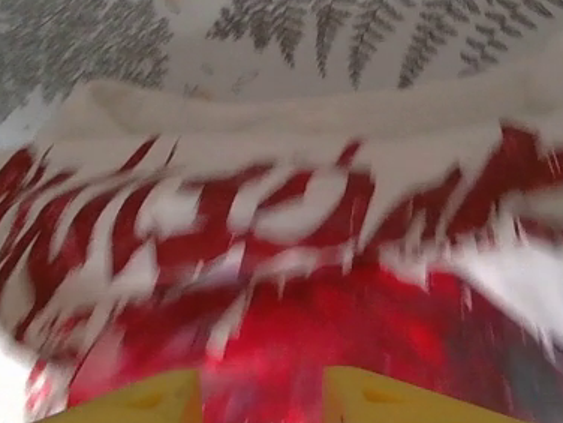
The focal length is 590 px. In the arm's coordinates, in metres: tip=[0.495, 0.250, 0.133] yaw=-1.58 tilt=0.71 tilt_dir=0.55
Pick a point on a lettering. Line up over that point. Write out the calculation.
Lettering: pixel (295, 209)
Going straight down, the gripper lands at: (348, 348)
Offset right in the image ≈ -0.012 m
Offset up in the image ≈ 0.034 m
Image right, in the arm's axes = (cos(yaw), sin(yaw)) = (cos(-1.58), sin(-1.58)) = (-0.009, -1.000)
Image up, in the arm's axes = (-sin(yaw), cos(yaw)) = (1.000, -0.009)
Move = offset right × image right + offset up × image up = -0.012 × (-0.009, -1.000) + 0.034 × (1.000, -0.009) = (0.034, 0.012) m
Target = tip + move = (0.495, 0.250) + (0.034, 0.012) = (0.529, 0.262) m
Length of the move = √(0.034² + 0.012²) = 0.036 m
Lined up before the move (within 0.02 m)? 0.036 ≥ 0.02, so no
